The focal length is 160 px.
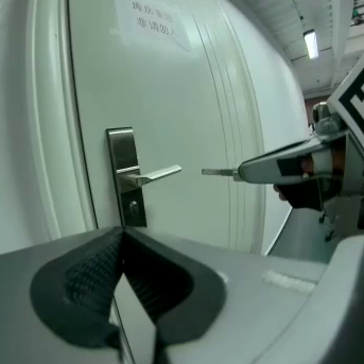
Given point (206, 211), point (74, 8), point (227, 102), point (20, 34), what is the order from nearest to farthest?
point (20, 34) → point (74, 8) → point (206, 211) → point (227, 102)

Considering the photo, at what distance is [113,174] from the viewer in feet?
1.129

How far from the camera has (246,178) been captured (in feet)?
0.651

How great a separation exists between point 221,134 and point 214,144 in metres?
0.073

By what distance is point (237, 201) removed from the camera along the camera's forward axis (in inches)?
31.31

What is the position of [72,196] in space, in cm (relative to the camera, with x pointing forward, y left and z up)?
(27.9, 21.8, -3.7)

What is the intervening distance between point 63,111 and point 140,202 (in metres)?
0.283

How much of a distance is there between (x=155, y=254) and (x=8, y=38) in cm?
46.8

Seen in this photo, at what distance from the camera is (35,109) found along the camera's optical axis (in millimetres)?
188

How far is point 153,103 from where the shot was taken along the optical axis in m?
0.405

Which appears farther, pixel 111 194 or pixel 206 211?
pixel 206 211

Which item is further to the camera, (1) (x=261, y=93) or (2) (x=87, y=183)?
(1) (x=261, y=93)

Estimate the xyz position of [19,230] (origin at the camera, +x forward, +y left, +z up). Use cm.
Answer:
(21.0, 30.3, -11.7)

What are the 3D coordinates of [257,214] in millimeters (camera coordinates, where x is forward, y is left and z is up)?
(1015, -459, -203)

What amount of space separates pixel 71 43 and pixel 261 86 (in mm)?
1159

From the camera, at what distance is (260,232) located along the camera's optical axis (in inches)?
42.00

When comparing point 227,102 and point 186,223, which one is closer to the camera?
point 186,223

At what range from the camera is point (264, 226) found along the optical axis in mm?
1069

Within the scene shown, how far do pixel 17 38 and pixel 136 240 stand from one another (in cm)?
44.8

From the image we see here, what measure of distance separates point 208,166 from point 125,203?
0.346m

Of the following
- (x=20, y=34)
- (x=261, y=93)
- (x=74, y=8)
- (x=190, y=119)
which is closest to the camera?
(x=20, y=34)

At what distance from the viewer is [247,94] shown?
851mm

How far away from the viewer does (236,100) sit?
0.750m
